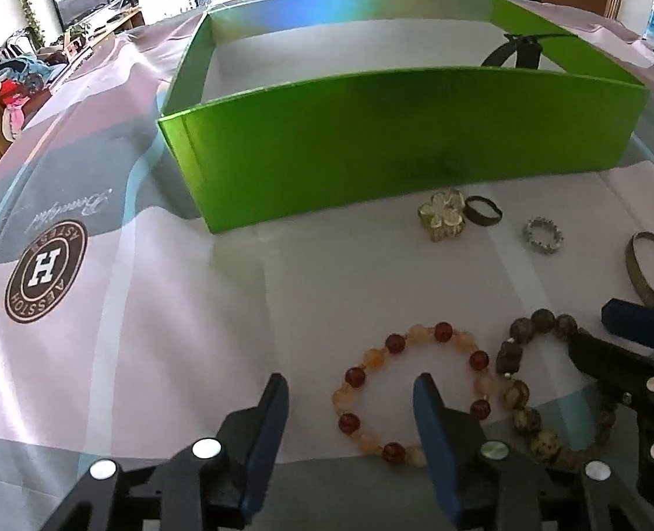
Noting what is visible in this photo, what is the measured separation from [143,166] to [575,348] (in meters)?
0.280

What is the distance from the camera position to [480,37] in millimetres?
289

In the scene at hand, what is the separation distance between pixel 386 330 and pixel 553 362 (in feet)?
0.245

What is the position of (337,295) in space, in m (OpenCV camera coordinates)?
(0.004, 0.013, 0.155)

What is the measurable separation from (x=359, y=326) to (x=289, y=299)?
3.3 centimetres

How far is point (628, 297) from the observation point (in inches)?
5.44

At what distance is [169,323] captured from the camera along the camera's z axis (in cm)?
15.3

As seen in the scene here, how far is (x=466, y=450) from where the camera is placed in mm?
74

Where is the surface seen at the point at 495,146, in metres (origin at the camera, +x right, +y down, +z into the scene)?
(0.086, -0.064, 0.166)

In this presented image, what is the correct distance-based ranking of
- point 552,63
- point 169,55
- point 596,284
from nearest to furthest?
point 596,284 < point 552,63 < point 169,55

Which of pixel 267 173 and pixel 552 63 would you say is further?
pixel 552 63

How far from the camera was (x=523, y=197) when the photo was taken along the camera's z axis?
18.2cm

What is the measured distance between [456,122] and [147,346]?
0.577 feet

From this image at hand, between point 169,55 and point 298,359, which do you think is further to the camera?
point 169,55

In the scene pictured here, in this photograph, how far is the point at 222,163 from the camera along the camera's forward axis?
0.146 metres

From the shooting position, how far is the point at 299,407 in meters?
0.126

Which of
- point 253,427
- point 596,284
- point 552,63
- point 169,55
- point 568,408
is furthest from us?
point 169,55

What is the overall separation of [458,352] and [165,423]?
123 mm

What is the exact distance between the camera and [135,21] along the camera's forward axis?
325.6cm

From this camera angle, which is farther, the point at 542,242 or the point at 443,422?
the point at 542,242

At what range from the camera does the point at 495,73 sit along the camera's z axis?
129 mm

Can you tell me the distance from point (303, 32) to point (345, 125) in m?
0.200

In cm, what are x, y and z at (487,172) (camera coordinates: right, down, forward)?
(8.9, -5.3, 18.3)
